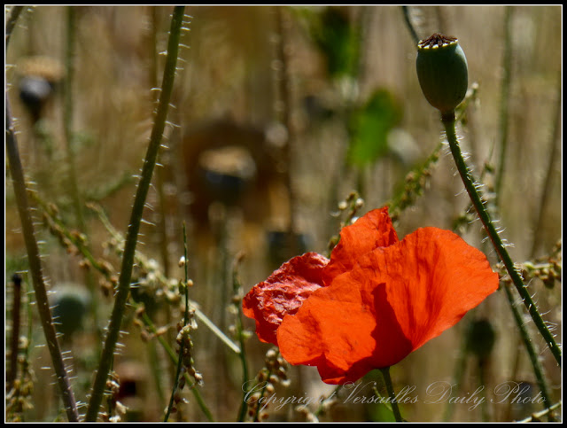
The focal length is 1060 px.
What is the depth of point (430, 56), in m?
0.230
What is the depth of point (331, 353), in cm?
23.4
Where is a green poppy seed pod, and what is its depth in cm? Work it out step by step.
Position in the image: (442, 72)
Edges: (436, 33), (449, 116)
Apparent size = √((449 − 436)² + (116 − 33)²) = 84 px
True size ≈ 1.8 cm
Depth = focal length × true size ÷ apparent size = 1060 × 1.8 ÷ 84 = 22.7 cm
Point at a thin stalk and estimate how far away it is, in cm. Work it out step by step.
Position in the image: (135, 215)
Edges: (93, 421), (182, 6)
Apparent size = √((182 − 93)² + (421 − 6)²) = 424 px
True size ≈ 9.5 cm
Depth = focal length × true size ÷ apparent size = 1060 × 9.5 ÷ 424 = 23.8 cm
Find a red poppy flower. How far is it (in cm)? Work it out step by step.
Position in the image: (368, 297)
Edges: (257, 330), (487, 263)
Apparent size = √((487 − 257)² + (330 − 263)²) = 240 px
True size ≈ 5.3 cm
Depth = focal length × true size ÷ apparent size = 1060 × 5.3 ÷ 240 = 23.4 cm
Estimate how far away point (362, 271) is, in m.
0.229
